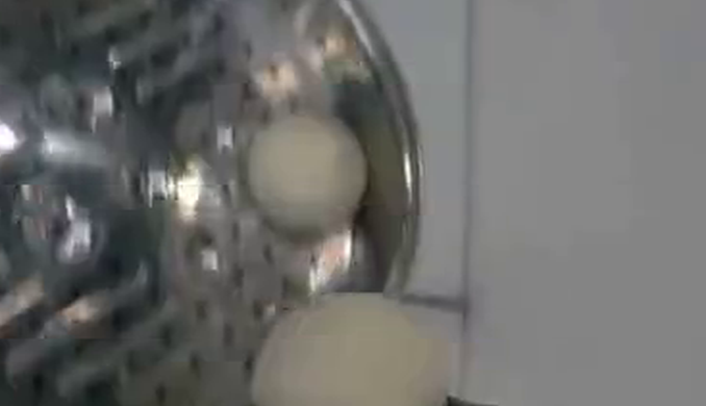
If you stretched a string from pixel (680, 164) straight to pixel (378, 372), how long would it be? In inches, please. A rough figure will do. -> 16
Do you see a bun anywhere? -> yes
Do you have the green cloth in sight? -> no
